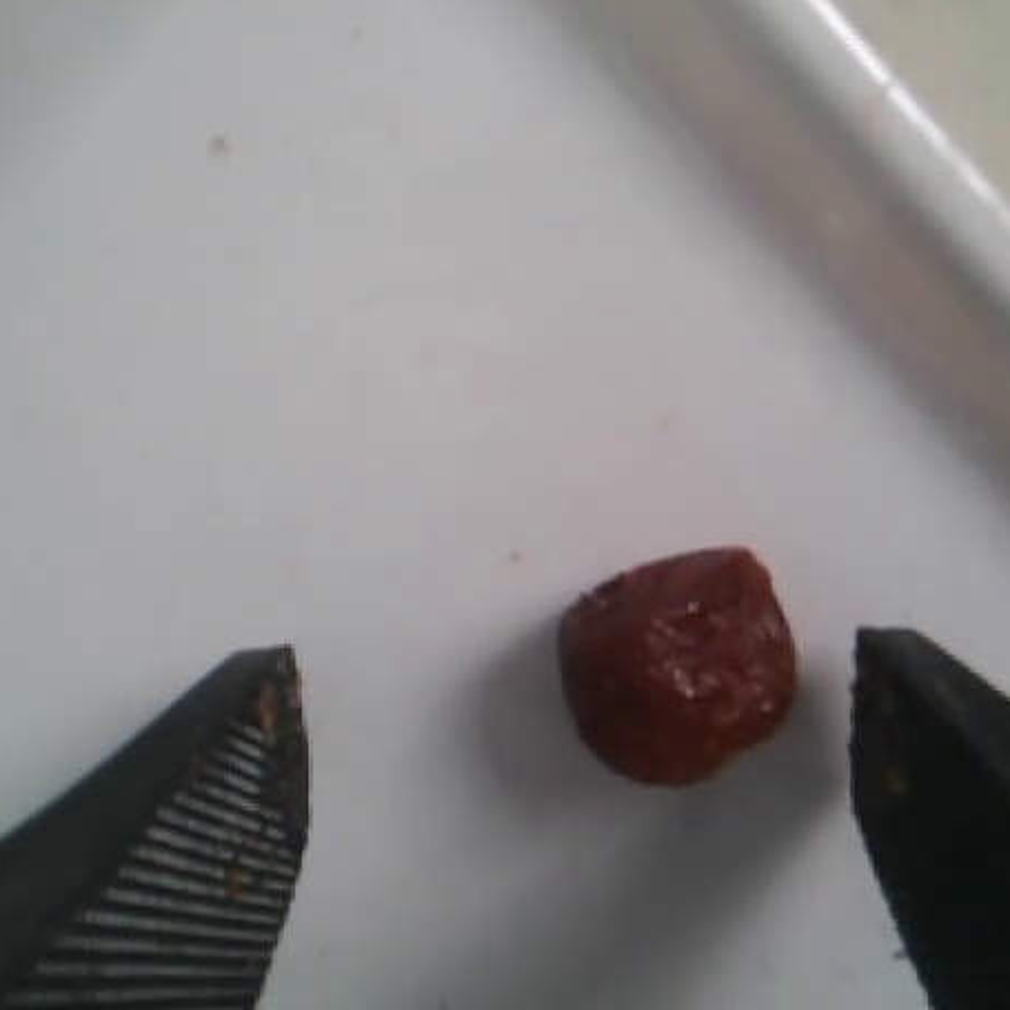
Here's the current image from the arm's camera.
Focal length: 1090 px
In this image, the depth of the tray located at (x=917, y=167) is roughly 0.116 m.
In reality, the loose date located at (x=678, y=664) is 0.026 m wide.
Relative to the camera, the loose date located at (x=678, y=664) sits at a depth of 0.111 m.
